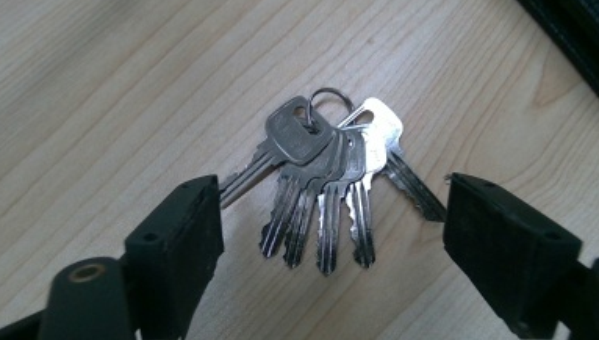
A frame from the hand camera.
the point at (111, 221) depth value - 0.126 m.
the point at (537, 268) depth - 0.066 m.
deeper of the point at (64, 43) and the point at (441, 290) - The point at (64, 43).
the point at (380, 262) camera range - 0.121 m.
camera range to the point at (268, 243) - 0.123 m.
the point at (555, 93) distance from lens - 0.133 m.
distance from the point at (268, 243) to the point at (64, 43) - 0.117 m.
